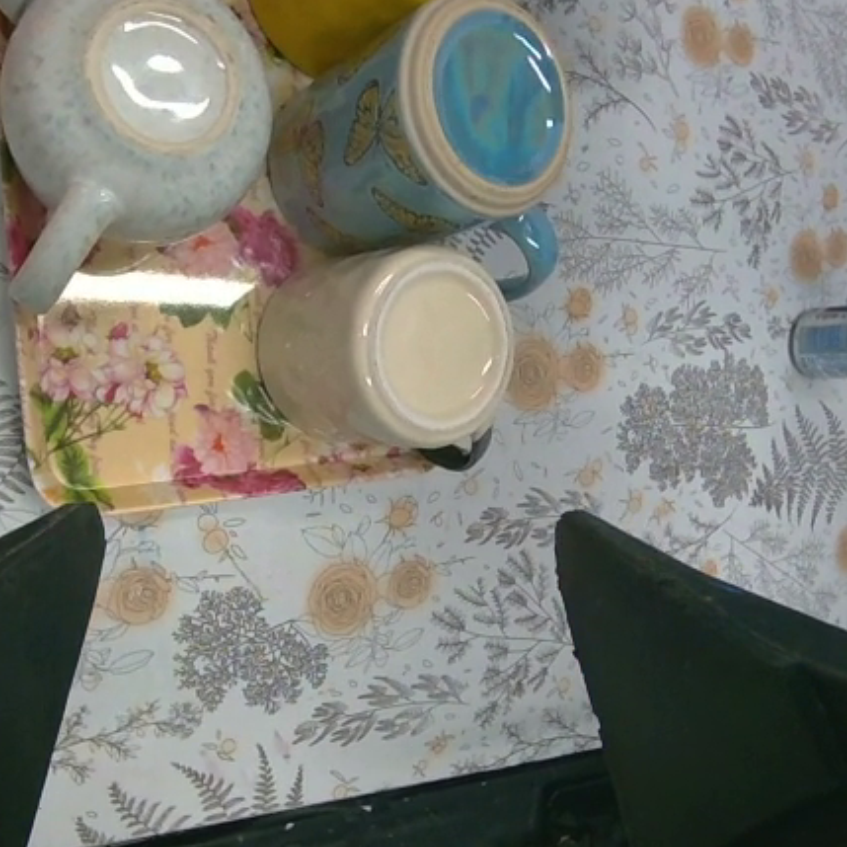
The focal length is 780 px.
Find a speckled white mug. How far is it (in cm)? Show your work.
Location: (133, 89)
Endpoints: (7, 141), (269, 125)
Size in pixels = √((269 − 7)² + (141 − 125)²) = 262 px
Physical size ≈ 9.1 cm
Distance = focal length × physical size / size in pixels = 780 × 9.1 / 262 = 27.1 cm
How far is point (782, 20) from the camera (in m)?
0.55
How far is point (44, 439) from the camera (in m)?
0.32
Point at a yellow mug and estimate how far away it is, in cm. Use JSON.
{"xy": [320, 2], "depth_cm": 32.6}
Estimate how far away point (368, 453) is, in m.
0.40
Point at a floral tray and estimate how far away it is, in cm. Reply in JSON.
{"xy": [149, 415], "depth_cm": 34.8}
